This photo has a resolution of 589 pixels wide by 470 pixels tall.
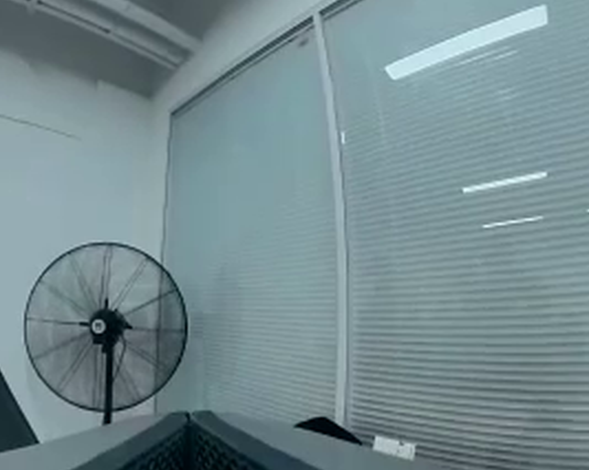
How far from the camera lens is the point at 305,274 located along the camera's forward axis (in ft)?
3.766

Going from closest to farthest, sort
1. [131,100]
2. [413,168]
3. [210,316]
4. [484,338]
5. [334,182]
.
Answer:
[484,338] → [413,168] → [334,182] → [210,316] → [131,100]

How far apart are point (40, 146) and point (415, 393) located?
185.8 centimetres

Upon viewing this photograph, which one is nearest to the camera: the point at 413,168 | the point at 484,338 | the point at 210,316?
the point at 484,338

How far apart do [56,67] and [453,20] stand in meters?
1.884

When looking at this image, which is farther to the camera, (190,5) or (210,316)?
(190,5)

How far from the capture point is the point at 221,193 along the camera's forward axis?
4.808 feet

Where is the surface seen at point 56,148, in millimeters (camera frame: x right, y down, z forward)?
(-1180, -460, 1380)

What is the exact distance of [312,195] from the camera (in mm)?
1185

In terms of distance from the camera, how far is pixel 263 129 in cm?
137.5

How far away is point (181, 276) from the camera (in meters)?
1.531

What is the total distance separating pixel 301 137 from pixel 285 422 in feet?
3.340

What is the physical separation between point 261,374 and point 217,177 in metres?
0.877

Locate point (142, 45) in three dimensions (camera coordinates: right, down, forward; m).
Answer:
(-0.793, -1.084, 1.590)

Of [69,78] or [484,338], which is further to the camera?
[69,78]

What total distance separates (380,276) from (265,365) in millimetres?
518

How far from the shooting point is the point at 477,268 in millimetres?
851

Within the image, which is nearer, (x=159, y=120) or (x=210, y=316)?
(x=210, y=316)

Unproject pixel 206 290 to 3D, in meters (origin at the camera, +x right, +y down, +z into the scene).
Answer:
(-0.381, 0.245, 1.417)

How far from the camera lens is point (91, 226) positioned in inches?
57.80

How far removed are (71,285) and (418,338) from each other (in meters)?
1.363

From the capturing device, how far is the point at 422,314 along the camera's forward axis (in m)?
0.910

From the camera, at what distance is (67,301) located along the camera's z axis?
48.20 inches
